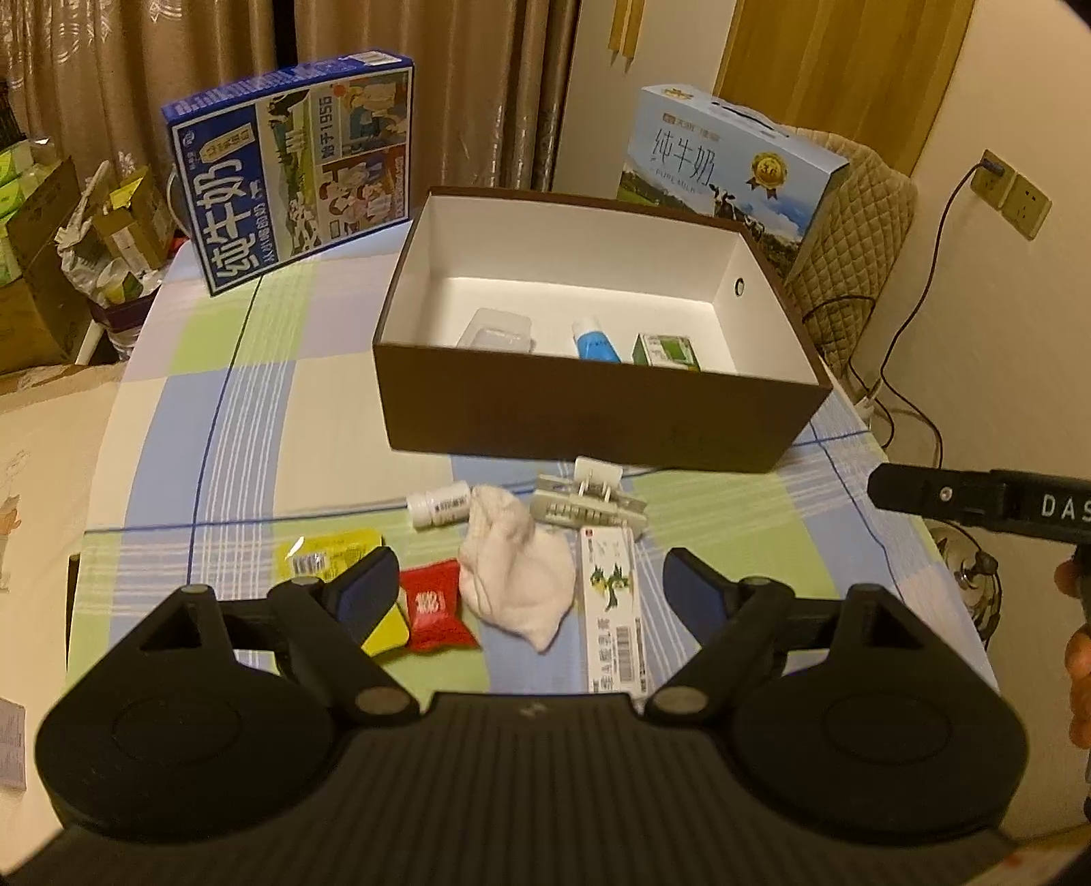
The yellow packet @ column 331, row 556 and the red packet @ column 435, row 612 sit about 9 cm from each other.
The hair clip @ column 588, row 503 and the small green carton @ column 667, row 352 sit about 20 cm from each other.
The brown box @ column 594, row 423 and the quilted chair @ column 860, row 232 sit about 77 cm from each other.
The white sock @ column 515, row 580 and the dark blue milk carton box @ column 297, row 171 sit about 48 cm from each other.
